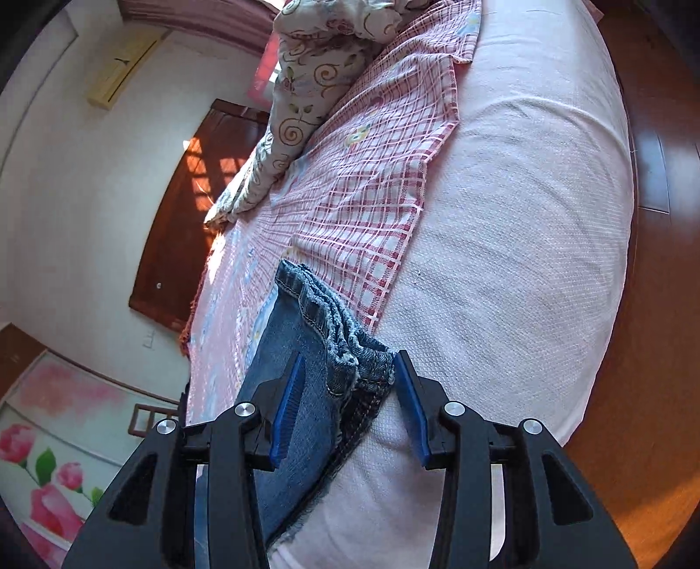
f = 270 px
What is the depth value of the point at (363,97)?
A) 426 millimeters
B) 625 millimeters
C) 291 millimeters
C) 291 millimeters
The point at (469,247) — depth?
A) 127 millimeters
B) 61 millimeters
A) 127 millimeters
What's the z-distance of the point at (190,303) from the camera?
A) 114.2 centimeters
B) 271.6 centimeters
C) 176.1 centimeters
C) 176.1 centimeters
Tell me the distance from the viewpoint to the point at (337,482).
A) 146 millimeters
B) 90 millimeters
A) 146 millimeters
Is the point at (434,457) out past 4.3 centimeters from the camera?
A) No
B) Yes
B) Yes
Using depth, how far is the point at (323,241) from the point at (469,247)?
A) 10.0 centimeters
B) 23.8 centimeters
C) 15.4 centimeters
C) 15.4 centimeters
